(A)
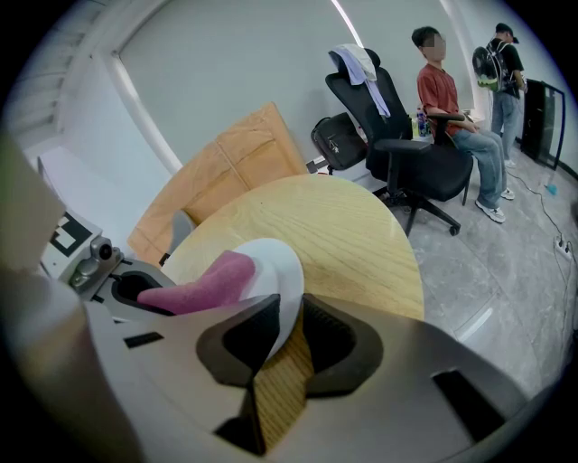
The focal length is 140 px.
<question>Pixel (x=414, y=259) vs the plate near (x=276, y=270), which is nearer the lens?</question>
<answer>Pixel (x=414, y=259).</answer>
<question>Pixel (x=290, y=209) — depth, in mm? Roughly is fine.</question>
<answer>Approximately 242 mm.</answer>
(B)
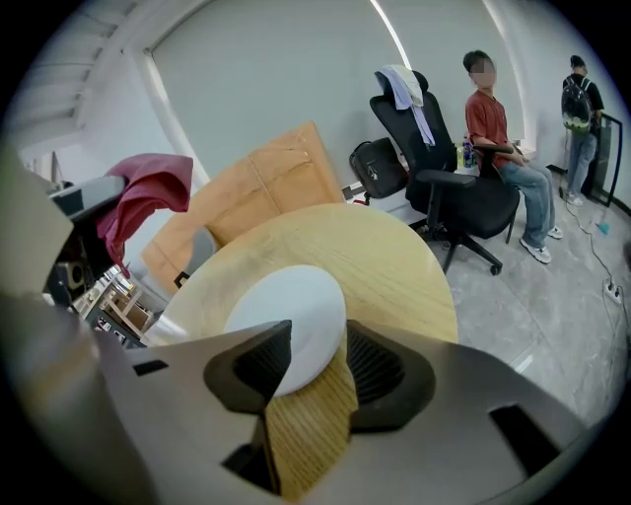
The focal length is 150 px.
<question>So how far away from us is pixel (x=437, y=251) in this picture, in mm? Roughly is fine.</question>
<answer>Approximately 846 mm.</answer>
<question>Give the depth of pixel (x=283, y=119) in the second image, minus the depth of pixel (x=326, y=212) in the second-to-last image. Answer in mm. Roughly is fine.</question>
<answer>622 mm.</answer>
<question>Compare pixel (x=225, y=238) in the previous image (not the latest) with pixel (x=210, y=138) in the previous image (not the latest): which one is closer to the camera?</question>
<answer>Pixel (x=225, y=238) in the previous image (not the latest).</answer>
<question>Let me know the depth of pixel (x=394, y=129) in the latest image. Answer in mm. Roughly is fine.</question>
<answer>Approximately 587 mm.</answer>
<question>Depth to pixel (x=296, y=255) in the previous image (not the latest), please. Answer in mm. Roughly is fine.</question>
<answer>Approximately 156 mm.</answer>
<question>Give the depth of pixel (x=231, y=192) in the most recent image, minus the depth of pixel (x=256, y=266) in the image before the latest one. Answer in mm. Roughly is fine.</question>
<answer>656 mm.</answer>
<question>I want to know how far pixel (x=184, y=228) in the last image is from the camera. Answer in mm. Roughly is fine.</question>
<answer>Approximately 908 mm.</answer>
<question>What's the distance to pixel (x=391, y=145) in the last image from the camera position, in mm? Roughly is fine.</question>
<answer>Approximately 876 mm.</answer>
